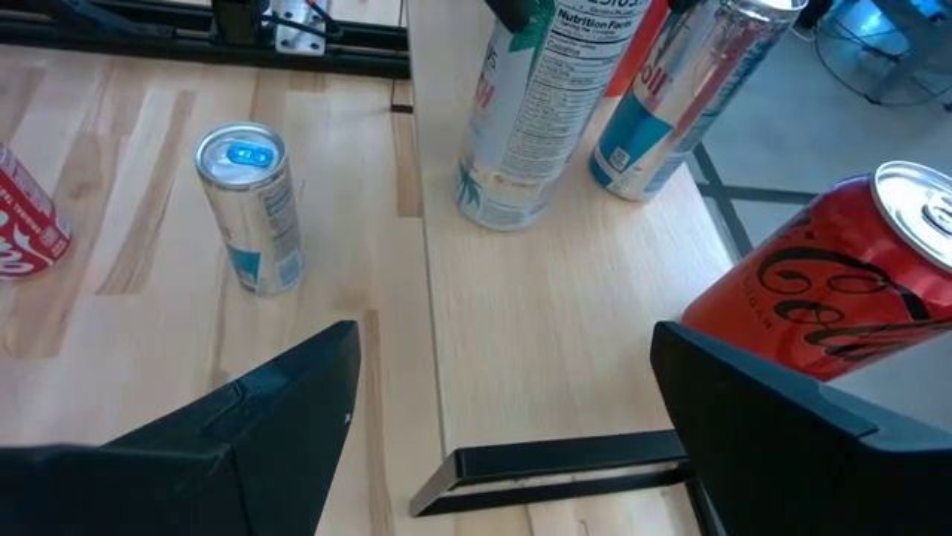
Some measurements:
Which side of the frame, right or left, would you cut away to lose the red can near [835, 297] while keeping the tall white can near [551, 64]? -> right
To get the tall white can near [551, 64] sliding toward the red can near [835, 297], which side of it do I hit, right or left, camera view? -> left
